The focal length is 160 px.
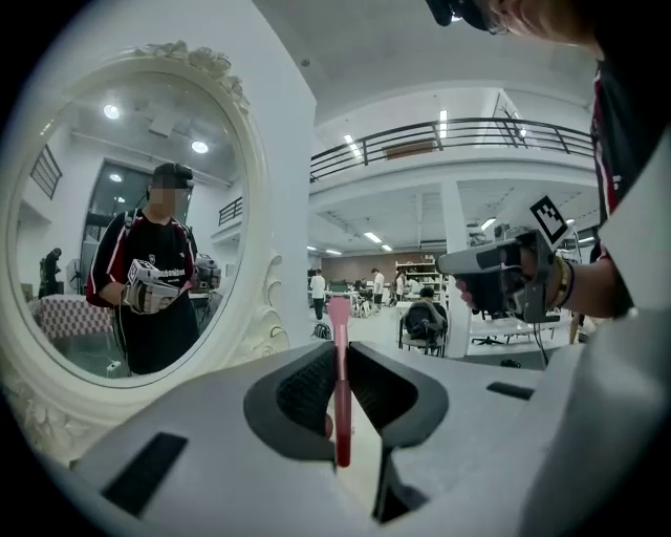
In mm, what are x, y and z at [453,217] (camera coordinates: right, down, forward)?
(1514, -635, 1757)

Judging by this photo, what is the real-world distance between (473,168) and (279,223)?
8.471 feet

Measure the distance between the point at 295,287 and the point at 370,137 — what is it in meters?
3.302

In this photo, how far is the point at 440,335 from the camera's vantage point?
1.398 metres

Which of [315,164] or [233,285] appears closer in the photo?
[233,285]

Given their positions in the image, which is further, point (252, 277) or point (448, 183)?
point (448, 183)

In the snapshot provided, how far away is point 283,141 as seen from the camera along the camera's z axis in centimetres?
40.0

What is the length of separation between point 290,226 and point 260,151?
217mm

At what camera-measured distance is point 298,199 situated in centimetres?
48.6

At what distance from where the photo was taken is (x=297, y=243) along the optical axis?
48.4 cm

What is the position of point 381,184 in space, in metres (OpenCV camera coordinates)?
(0.666, -1.266, 2.235)

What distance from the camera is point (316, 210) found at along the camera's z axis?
298.1 cm

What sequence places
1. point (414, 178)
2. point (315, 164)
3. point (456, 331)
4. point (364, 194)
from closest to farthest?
point (456, 331), point (414, 178), point (364, 194), point (315, 164)

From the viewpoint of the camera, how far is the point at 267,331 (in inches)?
12.85

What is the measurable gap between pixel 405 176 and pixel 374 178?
47.1 cm

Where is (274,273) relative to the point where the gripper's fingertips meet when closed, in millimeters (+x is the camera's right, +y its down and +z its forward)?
(-155, -37, 239)

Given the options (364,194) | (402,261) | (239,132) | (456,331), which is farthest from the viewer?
(402,261)

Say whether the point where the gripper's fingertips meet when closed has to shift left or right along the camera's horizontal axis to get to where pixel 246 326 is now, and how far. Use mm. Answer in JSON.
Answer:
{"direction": "left", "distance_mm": 184}

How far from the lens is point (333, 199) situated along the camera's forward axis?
2.651 m

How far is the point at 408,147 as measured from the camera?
226.3cm

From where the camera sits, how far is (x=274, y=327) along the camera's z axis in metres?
0.342

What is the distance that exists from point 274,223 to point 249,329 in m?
0.261

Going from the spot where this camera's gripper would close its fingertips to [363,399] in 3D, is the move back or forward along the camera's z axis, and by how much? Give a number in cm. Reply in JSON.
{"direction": "back", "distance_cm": 2.7}

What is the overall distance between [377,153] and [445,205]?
1.585 m

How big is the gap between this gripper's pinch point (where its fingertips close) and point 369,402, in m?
0.045

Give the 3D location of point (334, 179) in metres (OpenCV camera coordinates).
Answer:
(-0.052, -1.504, 2.555)

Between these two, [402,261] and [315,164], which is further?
[402,261]
